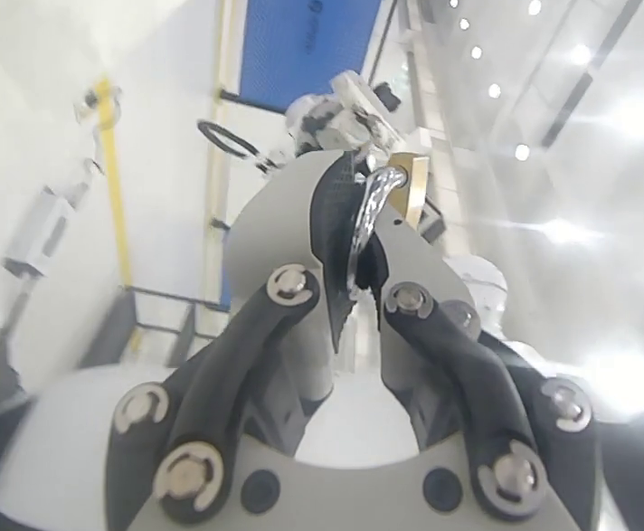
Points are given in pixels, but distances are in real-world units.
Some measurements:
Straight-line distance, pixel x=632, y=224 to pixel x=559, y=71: 204 centimeters.
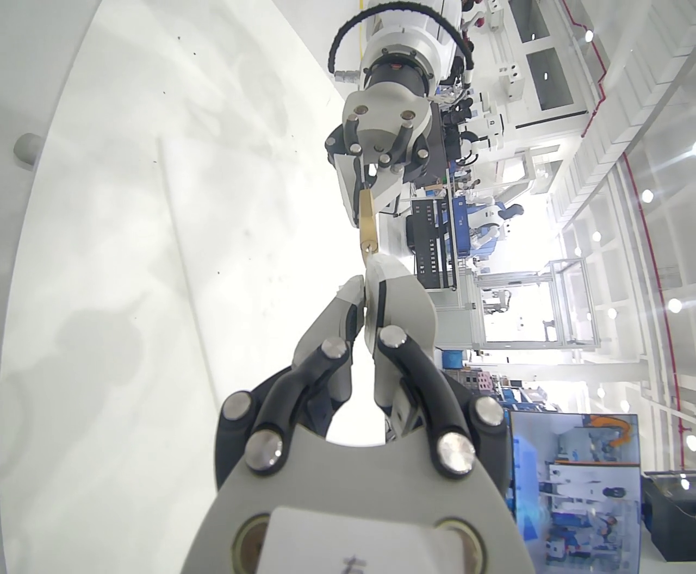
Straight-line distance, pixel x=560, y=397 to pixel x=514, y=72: 621 centimeters.
